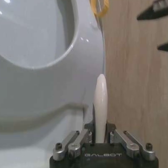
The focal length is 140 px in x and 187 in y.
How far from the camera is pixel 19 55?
0.285m

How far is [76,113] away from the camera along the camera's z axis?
0.313 m

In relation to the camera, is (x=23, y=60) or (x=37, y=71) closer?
(x=37, y=71)

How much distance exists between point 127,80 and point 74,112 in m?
0.368

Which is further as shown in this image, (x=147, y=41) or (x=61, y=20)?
(x=147, y=41)

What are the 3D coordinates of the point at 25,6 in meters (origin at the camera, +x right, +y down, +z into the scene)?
(-0.128, -0.129, 0.308)

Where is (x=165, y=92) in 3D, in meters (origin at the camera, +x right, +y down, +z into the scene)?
(0.307, 0.023, 0.480)

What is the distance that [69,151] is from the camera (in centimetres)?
11.7

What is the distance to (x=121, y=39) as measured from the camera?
0.655m

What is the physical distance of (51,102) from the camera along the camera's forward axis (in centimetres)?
26.2

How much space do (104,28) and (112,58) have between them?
15.5 cm

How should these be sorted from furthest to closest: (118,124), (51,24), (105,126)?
(118,124), (51,24), (105,126)

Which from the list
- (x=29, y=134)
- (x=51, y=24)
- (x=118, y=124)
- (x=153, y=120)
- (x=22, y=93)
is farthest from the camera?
(x=118, y=124)

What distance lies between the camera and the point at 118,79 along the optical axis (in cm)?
63.2

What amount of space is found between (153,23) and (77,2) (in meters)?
0.396

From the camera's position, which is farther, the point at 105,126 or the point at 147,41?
the point at 147,41

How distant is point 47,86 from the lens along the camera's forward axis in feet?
0.816

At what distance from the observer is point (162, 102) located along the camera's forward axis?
0.484 metres

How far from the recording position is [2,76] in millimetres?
206

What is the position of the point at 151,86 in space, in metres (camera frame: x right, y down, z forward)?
(0.271, 0.009, 0.520)

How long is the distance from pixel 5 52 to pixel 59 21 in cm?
14.3

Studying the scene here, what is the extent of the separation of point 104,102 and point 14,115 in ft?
0.500

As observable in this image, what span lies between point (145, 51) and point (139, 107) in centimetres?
18.2
